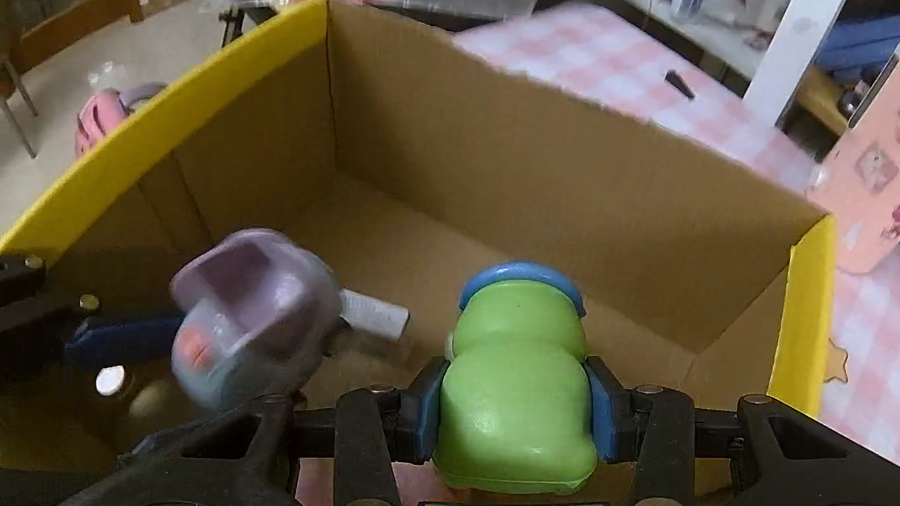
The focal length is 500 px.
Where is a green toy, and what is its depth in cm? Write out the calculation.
Pixel: (516, 396)
Opposite edges: (443, 378), (587, 378)
Apparent size = 587 - 443 = 144 px
Actual size ≈ 3.6 cm
Depth = focal length × actual size / apparent size = 500 × 3.6 / 144 = 12.5 cm
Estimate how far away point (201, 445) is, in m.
0.065
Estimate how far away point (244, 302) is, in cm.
12.3
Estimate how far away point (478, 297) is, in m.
0.148
